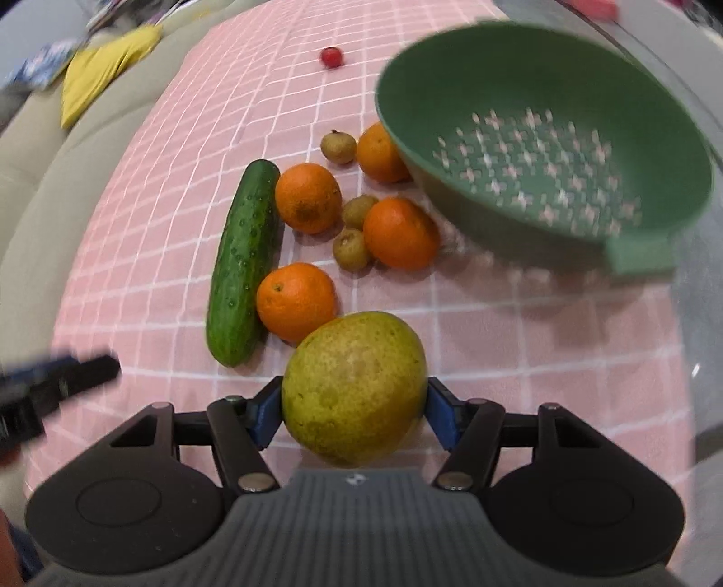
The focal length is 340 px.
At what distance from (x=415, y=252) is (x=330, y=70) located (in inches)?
11.71

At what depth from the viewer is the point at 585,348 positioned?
6.14 inches

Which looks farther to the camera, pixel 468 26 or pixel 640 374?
pixel 468 26

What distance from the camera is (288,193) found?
198 mm

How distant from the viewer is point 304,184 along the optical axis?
0.645 ft

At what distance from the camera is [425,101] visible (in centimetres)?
19.4

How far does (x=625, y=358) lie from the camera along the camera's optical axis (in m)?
0.15

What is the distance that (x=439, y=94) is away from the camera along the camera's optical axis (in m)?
0.20

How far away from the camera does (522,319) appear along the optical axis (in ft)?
0.57

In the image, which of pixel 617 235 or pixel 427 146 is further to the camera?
pixel 427 146

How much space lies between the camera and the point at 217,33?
1.984 ft

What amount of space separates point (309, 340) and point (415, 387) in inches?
1.64

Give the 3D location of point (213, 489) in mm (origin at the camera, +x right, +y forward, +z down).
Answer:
(-26, 51, 34)

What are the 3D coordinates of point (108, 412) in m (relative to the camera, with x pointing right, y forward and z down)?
(-0.222, 0.230, 0.097)

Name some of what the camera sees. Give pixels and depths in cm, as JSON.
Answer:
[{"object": "big yellow-green fruit", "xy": [354, 389], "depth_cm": 10.6}, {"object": "pink checked tablecloth", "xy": [519, 343], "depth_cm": 16.9}, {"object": "green colander", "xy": [519, 235], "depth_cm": 12.1}, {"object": "cucumber", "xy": [244, 262], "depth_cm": 20.0}, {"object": "small red fruit", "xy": [332, 58], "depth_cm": 31.6}]

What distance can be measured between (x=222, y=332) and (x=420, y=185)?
135 millimetres

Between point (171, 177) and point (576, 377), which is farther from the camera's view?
point (171, 177)

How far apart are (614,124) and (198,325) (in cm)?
34.9
